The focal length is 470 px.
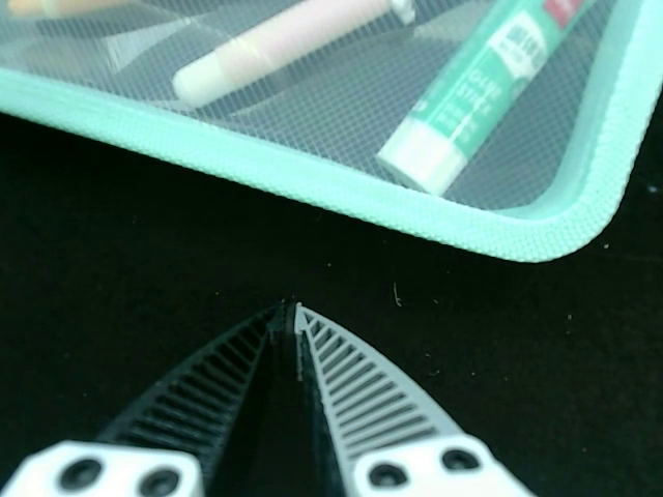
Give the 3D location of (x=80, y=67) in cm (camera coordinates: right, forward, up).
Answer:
(-8.8, 16.6, 6.5)

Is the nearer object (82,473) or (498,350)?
(82,473)

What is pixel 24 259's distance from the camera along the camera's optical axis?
0.570 ft

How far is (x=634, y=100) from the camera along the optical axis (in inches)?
4.96

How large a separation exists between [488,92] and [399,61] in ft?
0.10

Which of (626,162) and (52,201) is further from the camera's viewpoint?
(52,201)

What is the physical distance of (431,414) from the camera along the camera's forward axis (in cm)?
9.1

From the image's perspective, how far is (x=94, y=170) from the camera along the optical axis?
0.17 meters

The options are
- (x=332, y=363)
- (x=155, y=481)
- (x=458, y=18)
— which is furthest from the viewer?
(x=458, y=18)

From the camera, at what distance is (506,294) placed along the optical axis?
158 mm

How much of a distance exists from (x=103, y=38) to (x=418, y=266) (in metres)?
0.14

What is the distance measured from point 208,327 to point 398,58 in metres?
0.11

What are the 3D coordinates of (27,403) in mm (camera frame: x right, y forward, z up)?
(-110, 170, -55)

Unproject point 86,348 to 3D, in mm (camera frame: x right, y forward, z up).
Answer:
(-88, 170, -34)

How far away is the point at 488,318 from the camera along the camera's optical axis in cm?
15.8

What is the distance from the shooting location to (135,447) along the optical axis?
3.28 inches

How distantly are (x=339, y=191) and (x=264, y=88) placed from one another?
0.05 m

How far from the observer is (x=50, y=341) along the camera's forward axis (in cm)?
17.1

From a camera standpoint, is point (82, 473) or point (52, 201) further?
point (52, 201)

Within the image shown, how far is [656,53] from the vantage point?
0.416ft

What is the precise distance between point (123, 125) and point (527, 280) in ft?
0.45

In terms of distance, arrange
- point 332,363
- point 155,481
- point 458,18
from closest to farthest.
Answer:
point 155,481, point 332,363, point 458,18

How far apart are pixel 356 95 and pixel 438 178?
0.128 ft
